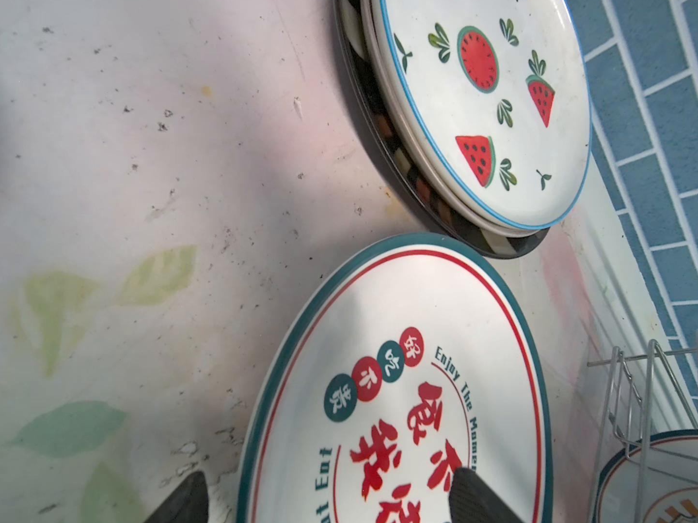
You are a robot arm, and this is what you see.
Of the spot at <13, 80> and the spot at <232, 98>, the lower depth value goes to the spot at <13, 80>.
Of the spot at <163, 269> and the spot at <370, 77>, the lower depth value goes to the spot at <163, 269>.
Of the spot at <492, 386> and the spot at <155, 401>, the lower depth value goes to the spot at <155, 401>.
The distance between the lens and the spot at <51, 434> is 9.0 centimeters.
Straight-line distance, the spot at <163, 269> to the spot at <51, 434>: 5.9 centimeters.
